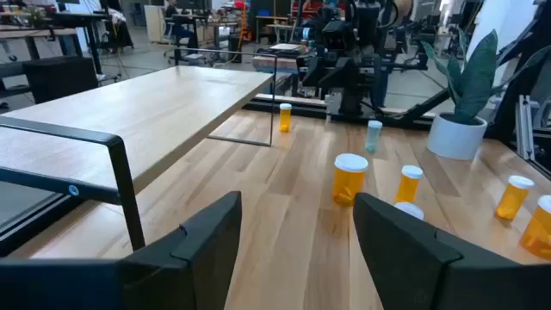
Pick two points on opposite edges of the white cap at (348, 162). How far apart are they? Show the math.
Real size ≈ 4.3 cm
Opposite edges: (336, 159), (367, 167)
Size in the image = √((367 − 336)² + (167 − 159)²) = 32 px
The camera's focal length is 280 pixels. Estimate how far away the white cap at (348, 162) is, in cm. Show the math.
Distance from the camera = focal length × real size ÷ size in the image = 280 × 4.3 ÷ 32 = 37.6 cm
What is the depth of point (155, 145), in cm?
22.3
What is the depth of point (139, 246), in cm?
18.3
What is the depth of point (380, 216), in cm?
8.4
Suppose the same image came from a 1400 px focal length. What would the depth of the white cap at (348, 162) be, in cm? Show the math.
Distance from the camera = focal length × real size ÷ size in the image = 1400 × 4.3 ÷ 32 = 188.1 cm
